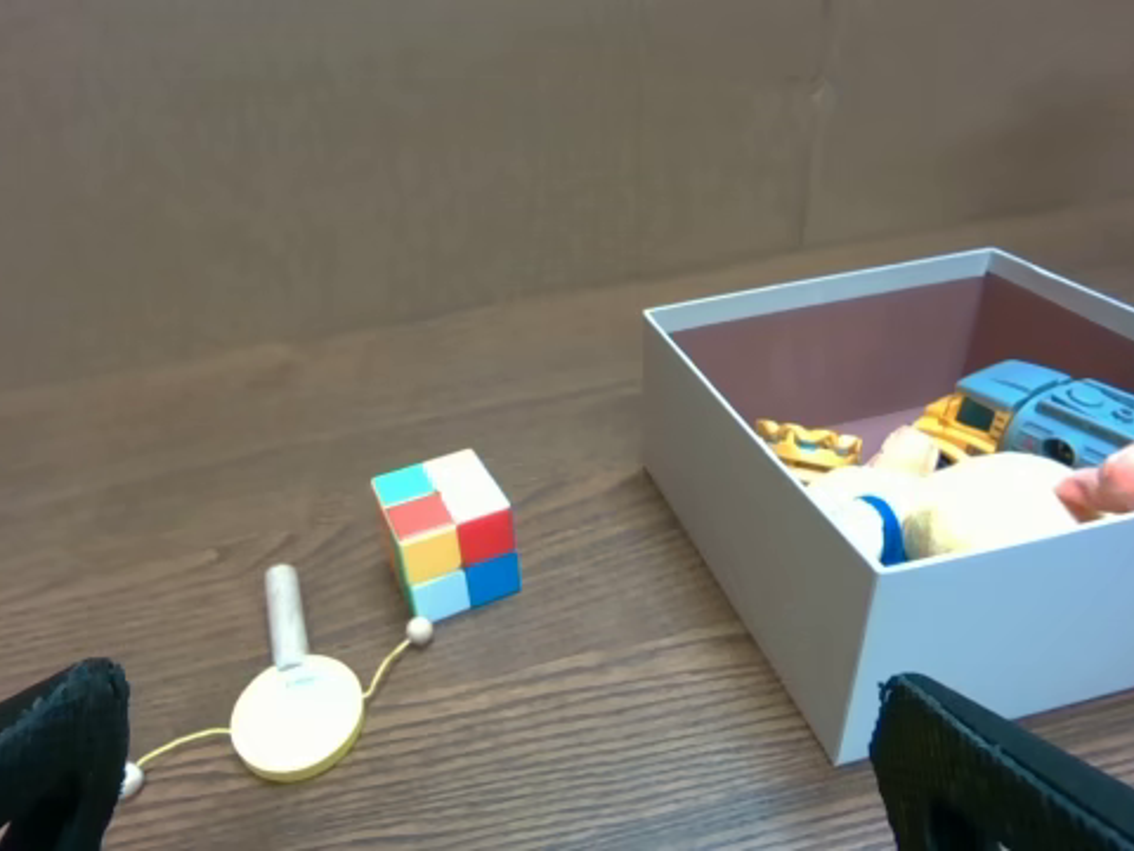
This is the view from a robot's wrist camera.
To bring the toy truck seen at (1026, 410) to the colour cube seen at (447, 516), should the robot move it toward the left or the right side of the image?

Left

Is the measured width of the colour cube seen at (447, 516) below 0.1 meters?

Yep

